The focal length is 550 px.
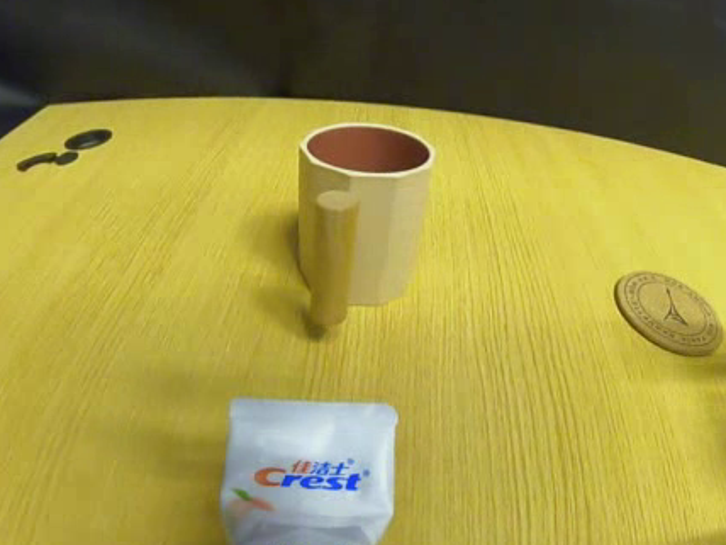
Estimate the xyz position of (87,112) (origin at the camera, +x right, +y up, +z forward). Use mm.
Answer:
(-332, 240, 594)

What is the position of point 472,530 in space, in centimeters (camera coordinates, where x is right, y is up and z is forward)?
(5.5, -13.4, 22.5)

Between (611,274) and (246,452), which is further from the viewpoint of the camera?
(611,274)

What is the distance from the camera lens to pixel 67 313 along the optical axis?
31.5 centimetres

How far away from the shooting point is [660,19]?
17.91 inches

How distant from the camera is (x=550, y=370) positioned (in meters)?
0.31

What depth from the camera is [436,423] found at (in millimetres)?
274

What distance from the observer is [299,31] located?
0.53 m

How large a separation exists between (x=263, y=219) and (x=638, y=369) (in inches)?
11.65

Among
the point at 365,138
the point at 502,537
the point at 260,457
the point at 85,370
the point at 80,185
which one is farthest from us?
the point at 80,185

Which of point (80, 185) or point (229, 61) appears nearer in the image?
point (80, 185)

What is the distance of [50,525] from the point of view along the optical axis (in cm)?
19.8

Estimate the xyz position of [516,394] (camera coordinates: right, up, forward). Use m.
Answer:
(0.089, -0.076, 0.295)

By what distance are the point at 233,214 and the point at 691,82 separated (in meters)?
0.53

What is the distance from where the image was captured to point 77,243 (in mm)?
376

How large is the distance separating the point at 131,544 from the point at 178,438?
0.07m

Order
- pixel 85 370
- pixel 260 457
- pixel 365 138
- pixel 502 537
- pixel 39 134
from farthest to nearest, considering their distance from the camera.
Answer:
1. pixel 39 134
2. pixel 365 138
3. pixel 85 370
4. pixel 502 537
5. pixel 260 457

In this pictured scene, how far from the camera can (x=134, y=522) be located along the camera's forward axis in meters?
0.21

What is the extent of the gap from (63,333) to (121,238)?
0.11 metres

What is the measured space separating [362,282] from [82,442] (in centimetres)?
19.1

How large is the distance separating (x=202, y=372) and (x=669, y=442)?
0.28 metres

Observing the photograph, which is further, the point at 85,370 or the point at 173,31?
the point at 173,31

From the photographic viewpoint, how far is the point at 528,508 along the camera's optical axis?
23.6 cm
